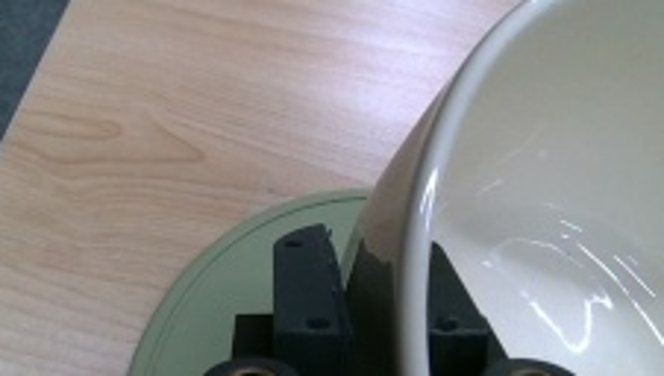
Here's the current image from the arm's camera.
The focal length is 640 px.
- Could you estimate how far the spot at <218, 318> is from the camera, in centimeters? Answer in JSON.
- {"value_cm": 15.7}
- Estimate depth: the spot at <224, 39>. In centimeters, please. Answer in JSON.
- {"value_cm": 22.9}
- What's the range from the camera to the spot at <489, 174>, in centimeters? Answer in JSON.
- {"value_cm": 16.6}
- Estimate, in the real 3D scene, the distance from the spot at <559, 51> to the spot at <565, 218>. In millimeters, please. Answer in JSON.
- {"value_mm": 56}
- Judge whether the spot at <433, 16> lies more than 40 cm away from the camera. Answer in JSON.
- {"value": false}
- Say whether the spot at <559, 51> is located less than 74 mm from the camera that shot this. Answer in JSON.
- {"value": false}
